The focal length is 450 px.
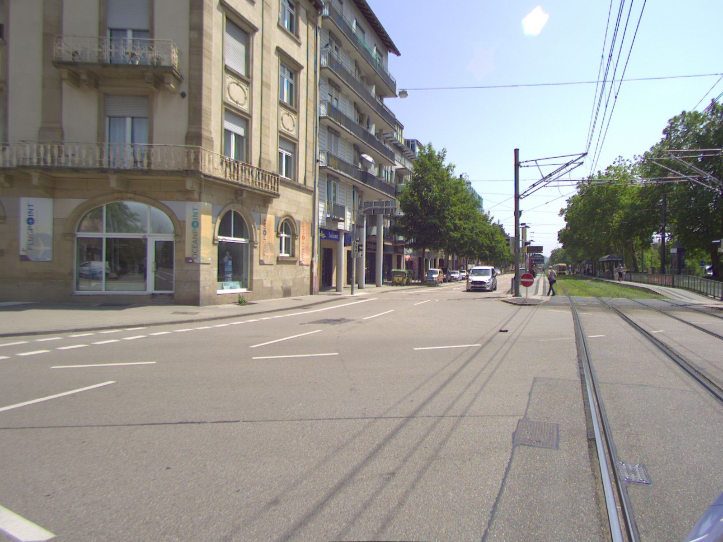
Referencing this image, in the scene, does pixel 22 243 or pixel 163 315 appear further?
pixel 22 243

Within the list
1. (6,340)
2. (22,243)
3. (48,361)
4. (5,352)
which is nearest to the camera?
(48,361)

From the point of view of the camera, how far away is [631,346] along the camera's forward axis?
8.44 m

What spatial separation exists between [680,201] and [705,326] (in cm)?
5067

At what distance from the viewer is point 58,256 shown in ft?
54.9

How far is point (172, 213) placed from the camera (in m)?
16.8

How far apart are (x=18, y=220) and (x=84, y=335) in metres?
9.02

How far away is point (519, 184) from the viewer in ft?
79.5

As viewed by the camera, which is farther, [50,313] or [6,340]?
[50,313]

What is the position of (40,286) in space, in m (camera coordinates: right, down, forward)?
(-11.63, 0.53, 16.76)

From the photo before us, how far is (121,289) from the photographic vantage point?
17.3 meters

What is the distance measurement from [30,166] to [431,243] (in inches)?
1310

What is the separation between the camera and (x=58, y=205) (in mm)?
16676

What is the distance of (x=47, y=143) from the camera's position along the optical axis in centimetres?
1617

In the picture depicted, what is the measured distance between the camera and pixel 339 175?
27405mm

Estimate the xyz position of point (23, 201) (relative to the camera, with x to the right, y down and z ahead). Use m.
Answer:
(-12.18, -2.43, 16.65)

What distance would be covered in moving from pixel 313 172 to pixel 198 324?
1334 centimetres

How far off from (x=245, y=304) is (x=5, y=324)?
26.0 ft

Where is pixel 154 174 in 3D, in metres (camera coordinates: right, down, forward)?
(-7.20, -3.25, 15.91)

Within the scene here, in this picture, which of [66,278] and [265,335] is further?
[66,278]

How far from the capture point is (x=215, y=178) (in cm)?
1686

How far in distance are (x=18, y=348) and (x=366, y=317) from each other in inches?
346

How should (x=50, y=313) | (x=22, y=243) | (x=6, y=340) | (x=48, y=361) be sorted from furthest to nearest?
(x=22, y=243) > (x=50, y=313) > (x=6, y=340) > (x=48, y=361)
